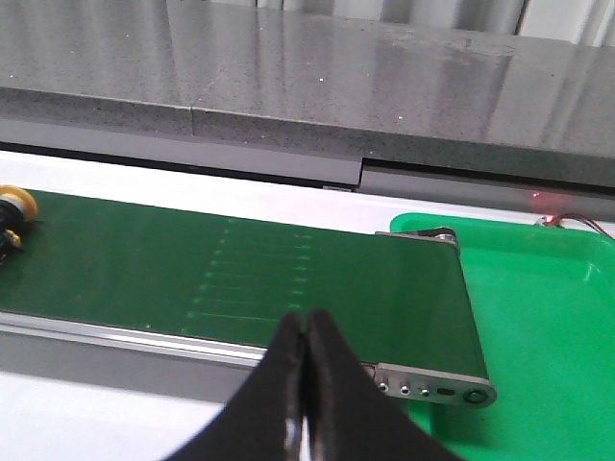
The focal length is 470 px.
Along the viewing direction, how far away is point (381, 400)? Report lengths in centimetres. 7 cm from the camera.
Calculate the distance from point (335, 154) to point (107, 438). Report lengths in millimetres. Around 406 mm, point to point.
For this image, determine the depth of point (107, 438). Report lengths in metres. I'd estimate 0.34 m.
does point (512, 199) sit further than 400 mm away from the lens Yes.
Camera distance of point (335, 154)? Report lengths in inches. Roughly 24 in from the viewpoint.
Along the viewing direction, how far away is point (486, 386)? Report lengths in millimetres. The depth is 315 mm.
